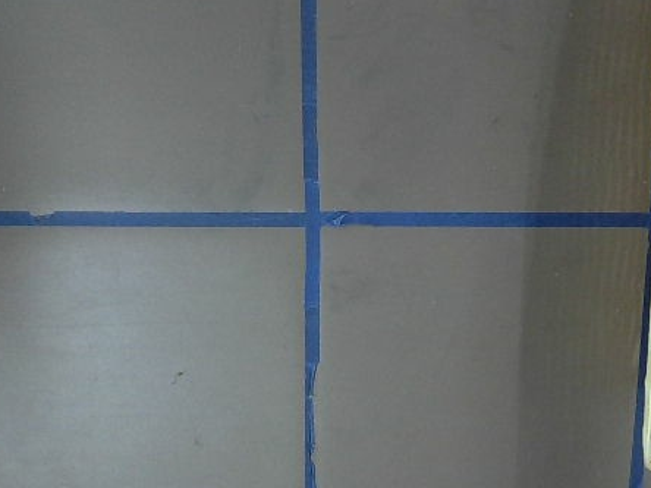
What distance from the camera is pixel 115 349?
0.482 meters

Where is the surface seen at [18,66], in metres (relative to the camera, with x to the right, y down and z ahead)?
(-0.198, -0.115, 0.462)

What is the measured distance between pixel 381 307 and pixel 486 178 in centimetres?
11.3

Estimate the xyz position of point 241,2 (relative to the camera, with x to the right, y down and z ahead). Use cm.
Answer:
(-5.3, -15.5, 44.8)

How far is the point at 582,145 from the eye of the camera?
17.52 inches

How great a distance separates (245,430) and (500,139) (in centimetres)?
26.8

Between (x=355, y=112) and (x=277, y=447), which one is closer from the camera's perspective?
(x=355, y=112)

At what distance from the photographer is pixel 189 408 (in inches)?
19.06

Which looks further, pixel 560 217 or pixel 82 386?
pixel 82 386

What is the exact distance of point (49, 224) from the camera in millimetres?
474

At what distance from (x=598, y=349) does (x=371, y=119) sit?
0.224 meters

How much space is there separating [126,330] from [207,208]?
0.335 ft

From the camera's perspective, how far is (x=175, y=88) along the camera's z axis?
45.7 cm

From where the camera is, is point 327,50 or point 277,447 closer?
point 327,50

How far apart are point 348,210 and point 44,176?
20.2 centimetres

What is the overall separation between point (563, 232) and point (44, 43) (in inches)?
14.29

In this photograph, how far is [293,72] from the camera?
45.1cm

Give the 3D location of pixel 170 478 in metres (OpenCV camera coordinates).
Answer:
(-0.110, 0.168, 0.492)

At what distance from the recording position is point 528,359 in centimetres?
46.5

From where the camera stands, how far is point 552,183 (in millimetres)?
449

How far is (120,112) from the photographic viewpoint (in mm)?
461
